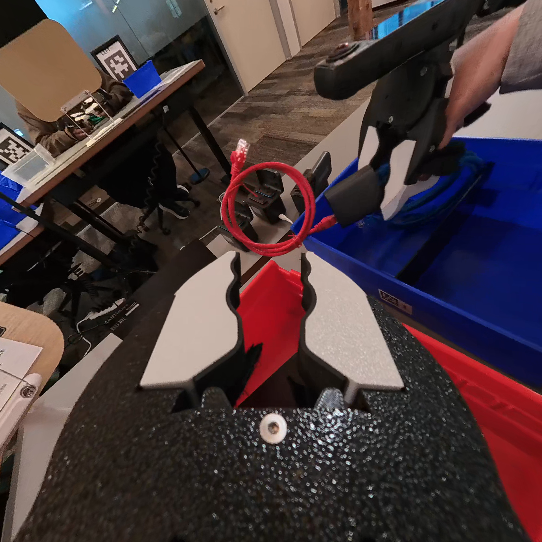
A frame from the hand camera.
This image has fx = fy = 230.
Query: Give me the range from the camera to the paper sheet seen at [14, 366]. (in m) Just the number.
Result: 0.252
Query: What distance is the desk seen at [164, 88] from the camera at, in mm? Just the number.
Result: 1208
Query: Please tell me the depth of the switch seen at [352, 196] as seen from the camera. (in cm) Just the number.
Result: 27.5
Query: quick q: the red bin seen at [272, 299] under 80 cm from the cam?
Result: Yes.
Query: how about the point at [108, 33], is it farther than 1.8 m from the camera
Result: Yes.
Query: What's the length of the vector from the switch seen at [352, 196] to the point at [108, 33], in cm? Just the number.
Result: 375.0
